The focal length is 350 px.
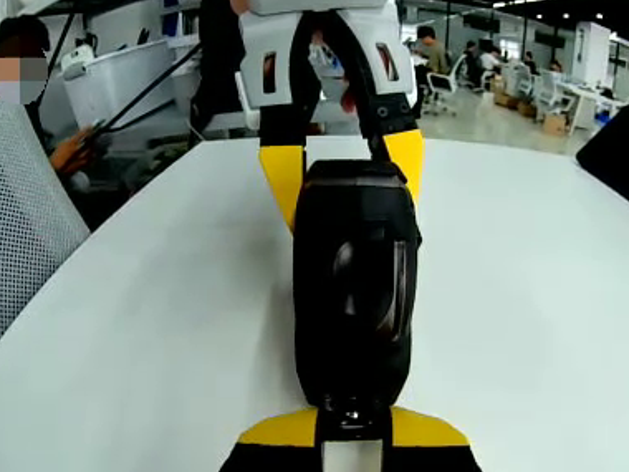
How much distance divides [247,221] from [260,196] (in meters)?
0.05

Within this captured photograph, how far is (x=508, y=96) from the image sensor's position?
4.33 m

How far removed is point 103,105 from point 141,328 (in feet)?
3.69

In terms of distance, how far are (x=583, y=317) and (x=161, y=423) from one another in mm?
252

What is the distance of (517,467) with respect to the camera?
4.10 inches

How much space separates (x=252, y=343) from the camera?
18.2 centimetres

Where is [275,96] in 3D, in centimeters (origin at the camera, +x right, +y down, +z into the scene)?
(-2.1, -6.9, 16.5)

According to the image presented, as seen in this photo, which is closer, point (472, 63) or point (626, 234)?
point (626, 234)

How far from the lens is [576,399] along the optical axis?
125mm

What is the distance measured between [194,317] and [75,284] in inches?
4.70

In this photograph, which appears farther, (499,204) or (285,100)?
(499,204)

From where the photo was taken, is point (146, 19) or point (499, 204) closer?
point (499, 204)

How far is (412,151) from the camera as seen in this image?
168 millimetres

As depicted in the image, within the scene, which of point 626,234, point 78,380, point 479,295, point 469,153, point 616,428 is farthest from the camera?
point 469,153

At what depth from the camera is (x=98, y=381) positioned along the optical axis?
0.15 meters

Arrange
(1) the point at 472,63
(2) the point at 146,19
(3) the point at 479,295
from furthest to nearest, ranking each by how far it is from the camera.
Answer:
(1) the point at 472,63, (2) the point at 146,19, (3) the point at 479,295

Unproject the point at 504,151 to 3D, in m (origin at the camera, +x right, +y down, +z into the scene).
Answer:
(0.305, -0.140, 0.499)

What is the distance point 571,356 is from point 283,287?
183 mm

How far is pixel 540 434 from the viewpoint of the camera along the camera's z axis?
115 millimetres

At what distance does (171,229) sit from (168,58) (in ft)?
3.68

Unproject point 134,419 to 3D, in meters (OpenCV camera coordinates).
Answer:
(-0.088, 0.086, 0.135)

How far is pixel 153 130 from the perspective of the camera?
108.2 cm

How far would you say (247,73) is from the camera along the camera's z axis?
164 millimetres
